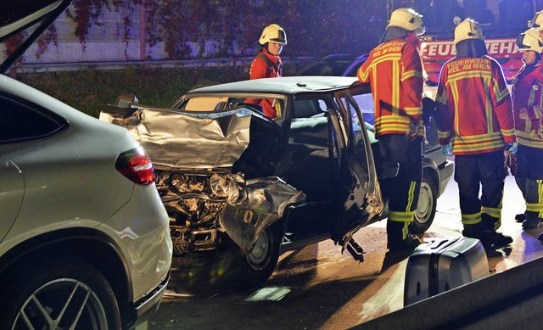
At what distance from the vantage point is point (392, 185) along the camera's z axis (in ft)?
37.9

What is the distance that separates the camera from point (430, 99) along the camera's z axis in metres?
12.2

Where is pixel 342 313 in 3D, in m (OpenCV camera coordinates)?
(0.47, 0.98, 9.40)

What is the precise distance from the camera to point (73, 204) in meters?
6.38

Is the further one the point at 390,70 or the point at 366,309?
the point at 390,70

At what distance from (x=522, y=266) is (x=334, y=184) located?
3337 millimetres

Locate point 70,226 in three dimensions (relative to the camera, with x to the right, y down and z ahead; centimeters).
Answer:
(-89, 28, 636)

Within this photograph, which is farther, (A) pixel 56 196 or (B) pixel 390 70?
(B) pixel 390 70

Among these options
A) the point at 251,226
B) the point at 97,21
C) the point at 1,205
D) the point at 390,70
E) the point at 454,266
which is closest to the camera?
the point at 1,205

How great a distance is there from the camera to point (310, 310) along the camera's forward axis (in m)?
9.48

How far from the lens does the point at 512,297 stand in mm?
7019

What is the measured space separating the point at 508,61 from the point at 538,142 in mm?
7733

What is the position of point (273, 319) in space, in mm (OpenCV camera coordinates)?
(14, 995, 9207)

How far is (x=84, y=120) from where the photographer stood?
6.93 metres

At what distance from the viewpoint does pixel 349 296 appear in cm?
999

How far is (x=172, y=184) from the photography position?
953 centimetres

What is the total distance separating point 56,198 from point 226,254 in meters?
3.31

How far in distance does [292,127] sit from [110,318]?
14.1ft

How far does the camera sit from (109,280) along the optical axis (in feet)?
22.2

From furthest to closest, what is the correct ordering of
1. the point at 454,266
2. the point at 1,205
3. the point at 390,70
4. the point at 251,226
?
the point at 390,70
the point at 251,226
the point at 454,266
the point at 1,205

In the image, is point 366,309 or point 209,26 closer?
point 366,309

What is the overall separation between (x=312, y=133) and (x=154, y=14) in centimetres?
1750

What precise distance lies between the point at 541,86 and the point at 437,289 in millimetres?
5493
